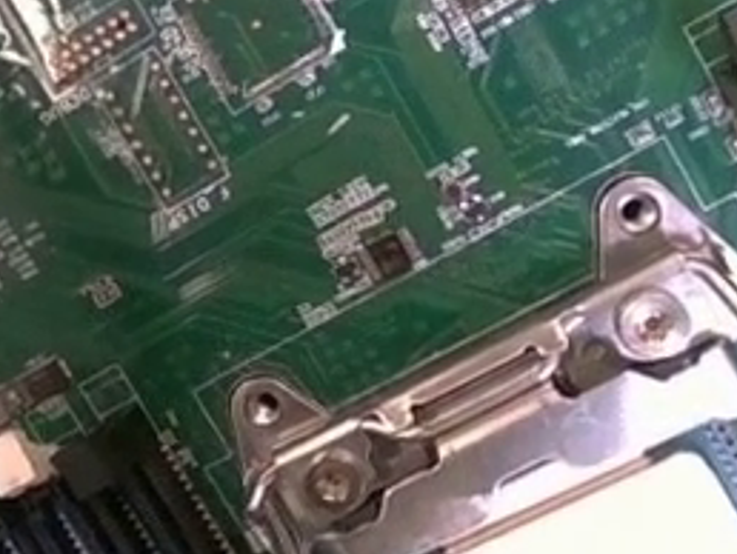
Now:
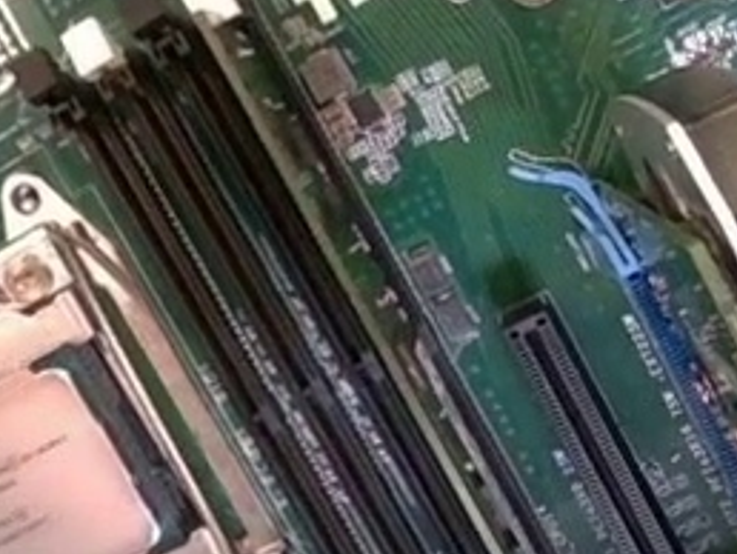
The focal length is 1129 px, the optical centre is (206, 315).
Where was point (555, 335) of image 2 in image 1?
out of view
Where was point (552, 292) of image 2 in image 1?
out of view
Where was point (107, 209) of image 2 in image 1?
out of view
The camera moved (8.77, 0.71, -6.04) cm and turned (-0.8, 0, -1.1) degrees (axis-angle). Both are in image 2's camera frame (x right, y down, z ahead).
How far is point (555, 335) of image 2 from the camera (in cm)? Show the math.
Same point in image 1: out of view, so can't triangulate
Depth ≈ 18.0 cm
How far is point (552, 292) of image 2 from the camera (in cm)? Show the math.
Same point in image 1: out of view, so can't triangulate
Depth ≈ 18.9 cm
